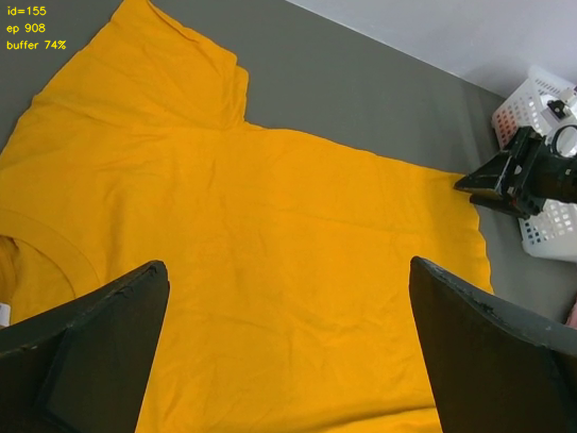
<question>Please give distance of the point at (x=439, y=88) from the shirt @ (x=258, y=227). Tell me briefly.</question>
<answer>Best guess: 47.1 cm.</answer>
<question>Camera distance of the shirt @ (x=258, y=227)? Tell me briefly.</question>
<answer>Somewhere near 43.4 cm.</answer>
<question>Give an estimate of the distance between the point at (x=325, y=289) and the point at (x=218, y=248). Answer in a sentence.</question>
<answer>The distance is about 13.0 cm.</answer>
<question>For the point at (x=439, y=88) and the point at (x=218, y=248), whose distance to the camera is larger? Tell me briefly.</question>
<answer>Looks like the point at (x=439, y=88).</answer>
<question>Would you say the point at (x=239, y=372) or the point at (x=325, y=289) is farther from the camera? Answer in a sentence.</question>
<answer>It's the point at (x=325, y=289).</answer>
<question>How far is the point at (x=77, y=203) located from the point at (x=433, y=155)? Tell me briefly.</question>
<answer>Roughly 50.8 cm.</answer>
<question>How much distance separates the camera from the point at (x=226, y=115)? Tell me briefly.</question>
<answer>Estimated at 45.6 cm.</answer>
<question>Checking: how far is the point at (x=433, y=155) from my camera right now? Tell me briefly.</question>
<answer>Roughly 64.3 cm from the viewpoint.</answer>
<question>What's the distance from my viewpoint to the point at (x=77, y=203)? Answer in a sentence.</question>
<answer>The point at (x=77, y=203) sits about 34.1 cm away.</answer>
